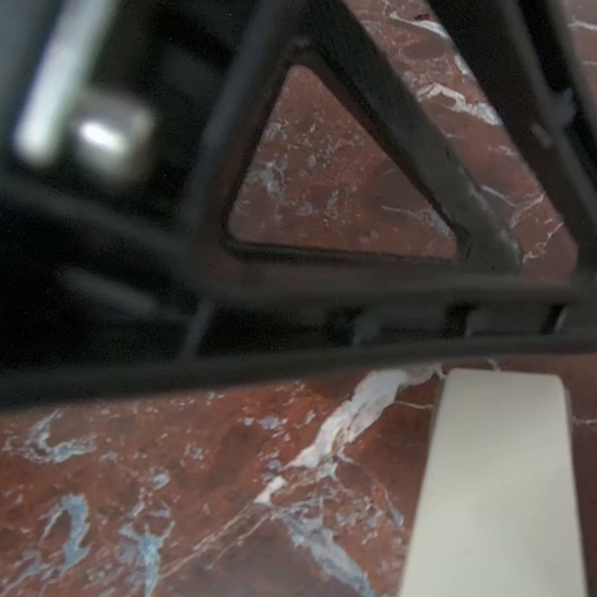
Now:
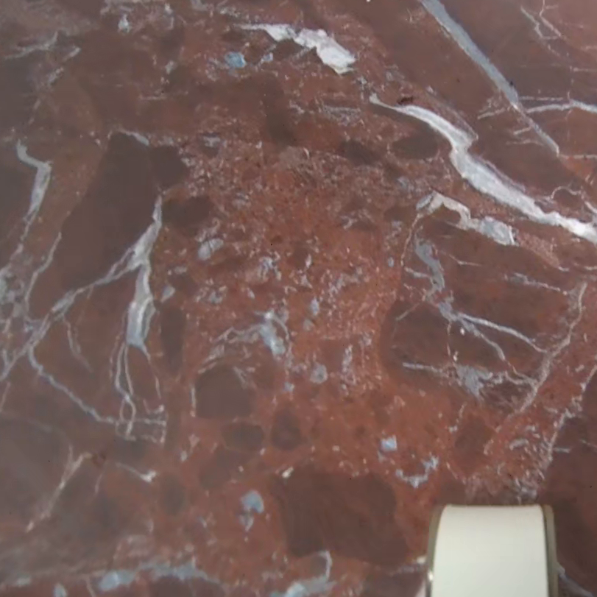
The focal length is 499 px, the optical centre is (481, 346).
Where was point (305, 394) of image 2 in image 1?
[290, 223]
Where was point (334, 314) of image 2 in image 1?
[327, 167]
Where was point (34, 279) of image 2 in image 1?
hidden
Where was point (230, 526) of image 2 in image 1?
hidden
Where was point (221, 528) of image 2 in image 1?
hidden
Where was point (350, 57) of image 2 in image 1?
out of view
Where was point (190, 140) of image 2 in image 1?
hidden
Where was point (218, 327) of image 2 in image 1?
hidden
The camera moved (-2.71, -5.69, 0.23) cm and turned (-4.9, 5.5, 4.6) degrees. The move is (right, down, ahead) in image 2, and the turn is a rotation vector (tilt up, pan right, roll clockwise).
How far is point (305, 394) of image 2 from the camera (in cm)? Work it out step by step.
In image 1: (290, 223)
Lens distortion: small, but non-square pixels can throw off triangulation
Estimated depth ≈ 14.5 cm
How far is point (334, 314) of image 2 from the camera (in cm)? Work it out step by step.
In image 1: (327, 167)
Lens distortion: small, but non-square pixels can throw off triangulation
Estimated depth ≈ 15.7 cm
